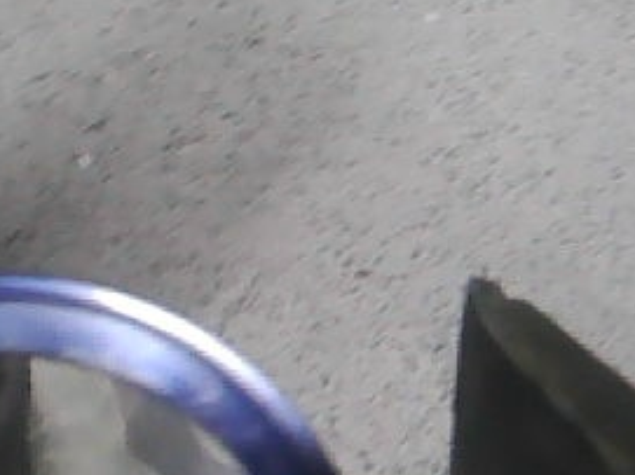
point (345, 59) z distance from camera	14.3 inches.
depth reading for point (230, 274)	13.3 inches.
depth of point (448, 188)	14.4 inches.
